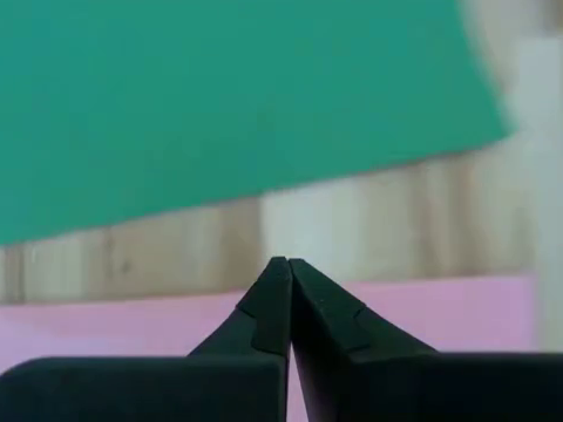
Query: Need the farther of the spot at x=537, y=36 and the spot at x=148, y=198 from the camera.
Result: spot at x=537, y=36
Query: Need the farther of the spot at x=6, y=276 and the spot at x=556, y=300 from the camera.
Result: spot at x=556, y=300
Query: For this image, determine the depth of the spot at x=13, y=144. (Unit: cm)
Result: 17.2
